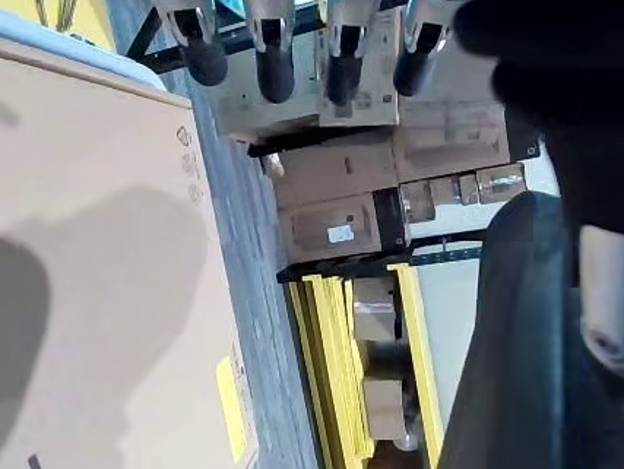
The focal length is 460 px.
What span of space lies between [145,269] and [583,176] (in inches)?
11.97

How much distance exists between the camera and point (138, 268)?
0.314m

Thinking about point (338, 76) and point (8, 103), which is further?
point (8, 103)

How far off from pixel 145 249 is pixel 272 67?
20.4cm

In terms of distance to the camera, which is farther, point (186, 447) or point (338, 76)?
point (186, 447)

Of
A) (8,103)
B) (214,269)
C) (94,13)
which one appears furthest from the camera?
(94,13)

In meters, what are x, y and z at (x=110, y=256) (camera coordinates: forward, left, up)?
(0.288, 0.128, -0.014)

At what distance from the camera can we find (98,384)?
265 mm

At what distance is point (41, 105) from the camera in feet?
0.826

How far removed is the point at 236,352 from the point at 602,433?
0.354 metres

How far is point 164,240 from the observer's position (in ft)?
1.141

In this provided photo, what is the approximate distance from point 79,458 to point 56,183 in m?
0.152

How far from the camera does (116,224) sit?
296 mm

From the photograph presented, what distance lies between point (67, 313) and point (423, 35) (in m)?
0.228

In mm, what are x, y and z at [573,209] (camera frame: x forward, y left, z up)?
(66, -38, 4)

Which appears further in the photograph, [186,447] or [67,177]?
[186,447]

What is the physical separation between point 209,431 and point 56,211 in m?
0.226

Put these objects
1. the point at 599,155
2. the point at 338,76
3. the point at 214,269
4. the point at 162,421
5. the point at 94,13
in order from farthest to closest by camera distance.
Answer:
1. the point at 94,13
2. the point at 214,269
3. the point at 162,421
4. the point at 338,76
5. the point at 599,155

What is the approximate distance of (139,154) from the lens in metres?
0.332

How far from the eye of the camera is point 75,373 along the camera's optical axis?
25.0cm

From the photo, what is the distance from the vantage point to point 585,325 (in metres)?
0.080

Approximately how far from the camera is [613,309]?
72 mm

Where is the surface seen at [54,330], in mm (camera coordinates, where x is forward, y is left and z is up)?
(241, 137, -51)
